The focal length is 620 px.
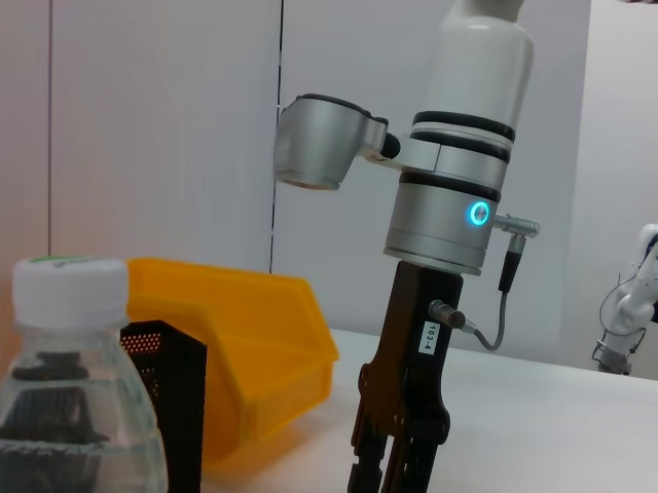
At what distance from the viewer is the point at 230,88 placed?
30.74 inches

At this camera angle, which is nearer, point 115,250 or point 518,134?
point 115,250

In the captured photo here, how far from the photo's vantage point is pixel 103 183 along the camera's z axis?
0.593 metres

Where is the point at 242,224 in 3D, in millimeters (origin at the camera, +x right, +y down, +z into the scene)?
(-107, -33, 833)

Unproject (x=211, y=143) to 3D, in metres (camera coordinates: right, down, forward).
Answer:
(-0.133, -0.127, 0.751)

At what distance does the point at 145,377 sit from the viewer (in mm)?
334

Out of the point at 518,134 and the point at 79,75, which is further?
the point at 518,134

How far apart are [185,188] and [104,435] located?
0.552 m

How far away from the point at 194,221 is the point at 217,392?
35.7 centimetres

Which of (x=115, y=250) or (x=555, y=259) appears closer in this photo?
(x=115, y=250)

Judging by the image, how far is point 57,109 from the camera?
0.536 metres

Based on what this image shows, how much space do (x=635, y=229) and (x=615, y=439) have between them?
197.1cm

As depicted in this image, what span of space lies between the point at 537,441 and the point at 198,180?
0.454 meters

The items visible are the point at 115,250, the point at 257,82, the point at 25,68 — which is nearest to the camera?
the point at 25,68

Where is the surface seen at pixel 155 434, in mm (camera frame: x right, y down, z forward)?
(-53, 60, 202)

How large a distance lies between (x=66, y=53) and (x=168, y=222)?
208 mm

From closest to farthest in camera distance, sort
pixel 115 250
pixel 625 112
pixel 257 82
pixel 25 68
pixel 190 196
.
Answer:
pixel 25 68, pixel 115 250, pixel 190 196, pixel 257 82, pixel 625 112

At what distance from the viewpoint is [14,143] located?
50.0 cm

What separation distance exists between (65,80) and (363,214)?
1.423ft

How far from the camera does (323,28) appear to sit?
85.6 centimetres

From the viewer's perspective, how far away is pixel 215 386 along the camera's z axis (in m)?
0.409

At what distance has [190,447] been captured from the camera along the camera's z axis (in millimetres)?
354

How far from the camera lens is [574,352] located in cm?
238.9
